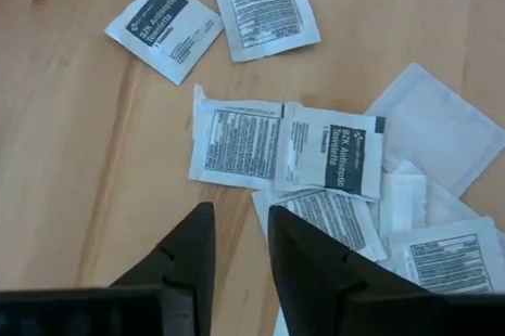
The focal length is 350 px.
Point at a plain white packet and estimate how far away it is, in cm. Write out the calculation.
Pixel: (266, 12)
Edges: (224, 23), (308, 1)
Span in pixels = √((308 − 224)² + (23 − 1)²) = 87 px
Actual span ≈ 5.1 cm
Distance = focal length × actual span ÷ span in pixels = 350 × 5.1 ÷ 87 = 20.5 cm
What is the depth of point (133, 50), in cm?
20.8
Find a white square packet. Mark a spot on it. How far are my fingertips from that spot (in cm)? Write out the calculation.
Where the fingertips would meet: at (245, 219), depth ≈ 11.0 cm
White square packet: at (331, 140), depth ≈ 19.0 cm
Ahead = object depth − fingertip depth = 19.0 − 11.0 = 8.0 cm
Right of the fingertips ≈ 5.4 cm
Down from the fingertips ≈ -2.9 cm
Distance = √(ahead² + right² + down²) = √(8.0² + 5.4² + (-2.9)²) = 10.1 cm
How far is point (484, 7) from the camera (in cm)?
20.2
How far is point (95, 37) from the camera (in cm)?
21.4
